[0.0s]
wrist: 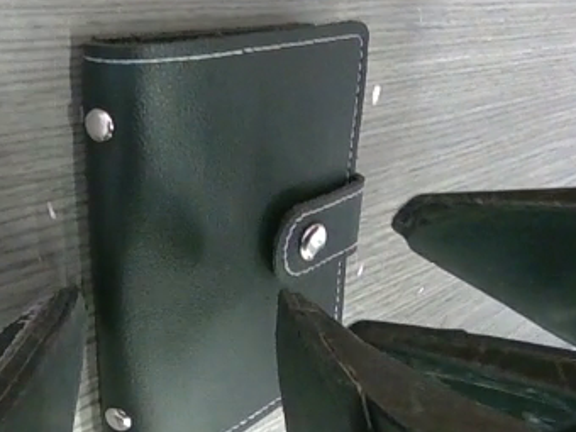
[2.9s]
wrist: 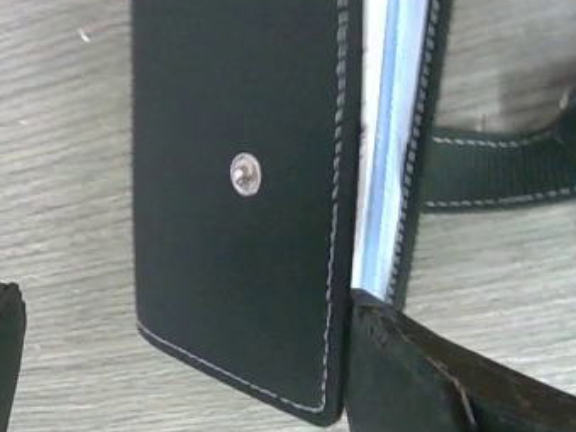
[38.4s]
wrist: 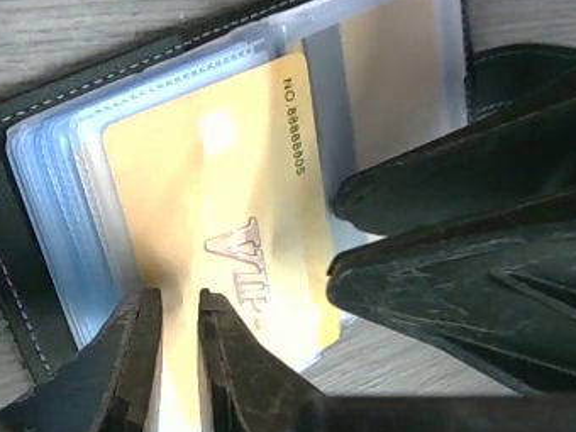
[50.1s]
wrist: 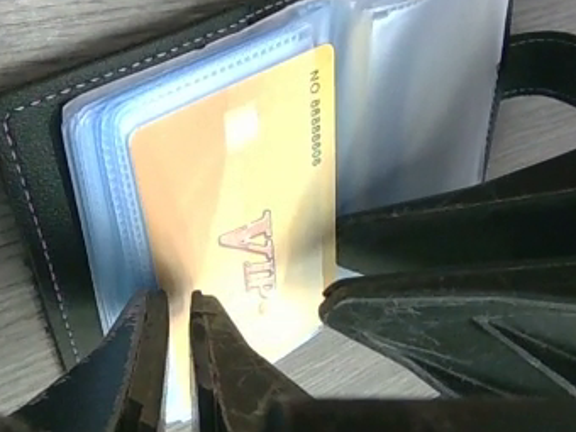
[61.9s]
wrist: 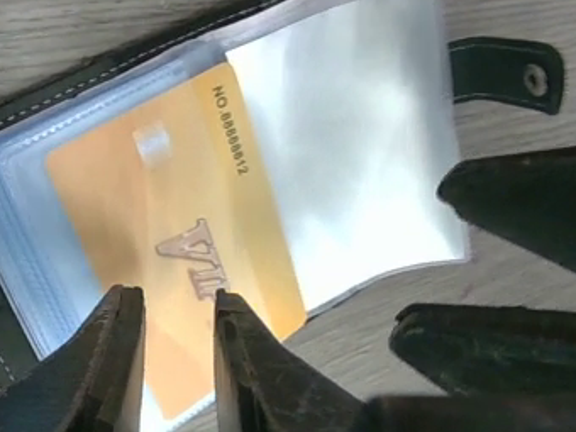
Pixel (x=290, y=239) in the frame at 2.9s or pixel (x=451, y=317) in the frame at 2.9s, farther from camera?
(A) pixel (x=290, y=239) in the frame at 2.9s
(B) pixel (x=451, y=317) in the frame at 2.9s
B
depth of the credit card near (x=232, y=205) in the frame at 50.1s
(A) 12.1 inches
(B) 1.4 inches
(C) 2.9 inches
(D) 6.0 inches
D
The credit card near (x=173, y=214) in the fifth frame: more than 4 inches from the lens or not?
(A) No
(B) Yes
B
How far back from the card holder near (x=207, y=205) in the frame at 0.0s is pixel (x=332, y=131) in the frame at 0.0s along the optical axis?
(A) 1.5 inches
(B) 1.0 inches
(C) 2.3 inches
B
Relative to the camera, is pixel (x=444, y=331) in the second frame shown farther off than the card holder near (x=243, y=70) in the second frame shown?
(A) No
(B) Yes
B
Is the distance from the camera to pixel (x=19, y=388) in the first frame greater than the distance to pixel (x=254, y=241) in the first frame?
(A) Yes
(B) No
B
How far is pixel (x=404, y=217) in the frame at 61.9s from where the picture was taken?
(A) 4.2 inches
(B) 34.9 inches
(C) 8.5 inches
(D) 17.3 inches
C
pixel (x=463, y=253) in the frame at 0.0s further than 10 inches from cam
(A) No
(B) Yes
A
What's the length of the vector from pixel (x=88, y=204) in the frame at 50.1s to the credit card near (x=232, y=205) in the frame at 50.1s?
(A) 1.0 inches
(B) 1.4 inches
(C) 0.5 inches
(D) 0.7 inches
B
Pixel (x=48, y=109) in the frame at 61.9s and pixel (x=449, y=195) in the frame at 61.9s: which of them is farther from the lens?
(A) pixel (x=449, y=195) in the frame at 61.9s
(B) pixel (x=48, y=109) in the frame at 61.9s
A
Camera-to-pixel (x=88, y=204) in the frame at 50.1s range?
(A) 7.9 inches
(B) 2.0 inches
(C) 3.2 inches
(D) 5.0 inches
D
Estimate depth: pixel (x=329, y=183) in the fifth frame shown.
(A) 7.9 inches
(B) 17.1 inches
A
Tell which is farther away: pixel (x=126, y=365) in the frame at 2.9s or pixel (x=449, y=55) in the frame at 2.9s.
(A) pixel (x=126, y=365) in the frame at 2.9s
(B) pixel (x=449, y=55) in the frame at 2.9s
A
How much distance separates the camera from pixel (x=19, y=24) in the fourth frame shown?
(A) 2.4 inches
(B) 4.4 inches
B
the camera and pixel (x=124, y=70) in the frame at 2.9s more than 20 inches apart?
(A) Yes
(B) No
B
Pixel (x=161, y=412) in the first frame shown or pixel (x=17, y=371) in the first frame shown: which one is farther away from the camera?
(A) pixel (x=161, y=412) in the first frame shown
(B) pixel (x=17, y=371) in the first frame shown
A
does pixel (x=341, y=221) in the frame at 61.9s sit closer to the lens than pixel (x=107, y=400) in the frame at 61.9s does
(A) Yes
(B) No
B
